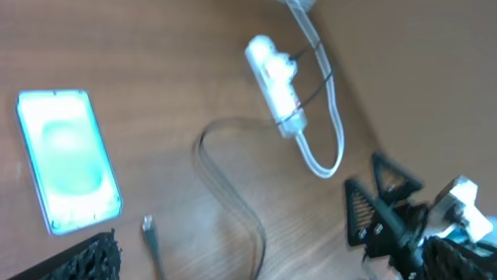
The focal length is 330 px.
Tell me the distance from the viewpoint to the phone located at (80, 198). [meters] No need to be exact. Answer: approximately 0.34 meters
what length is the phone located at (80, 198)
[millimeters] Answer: approximately 156 millimeters
